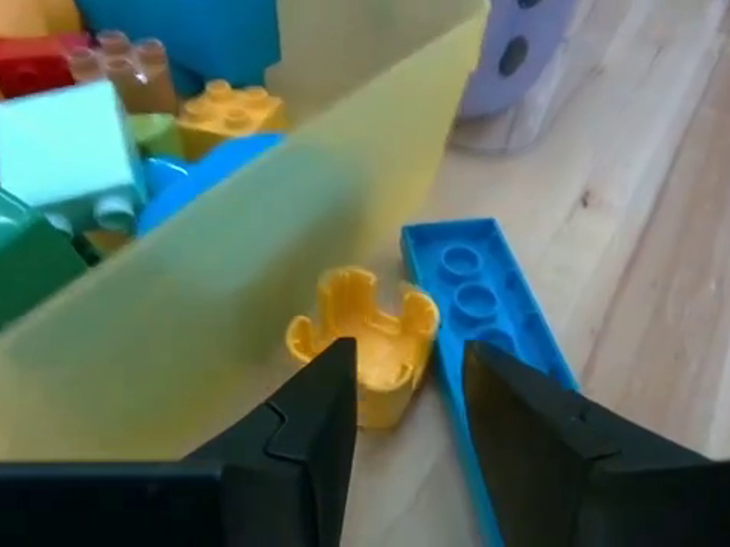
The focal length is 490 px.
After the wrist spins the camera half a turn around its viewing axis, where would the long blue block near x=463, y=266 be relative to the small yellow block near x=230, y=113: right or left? left
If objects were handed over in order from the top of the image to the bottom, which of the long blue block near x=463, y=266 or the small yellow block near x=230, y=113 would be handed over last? the long blue block
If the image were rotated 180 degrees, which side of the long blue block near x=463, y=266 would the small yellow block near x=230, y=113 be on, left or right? right
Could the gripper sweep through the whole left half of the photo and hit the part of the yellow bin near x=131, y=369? yes
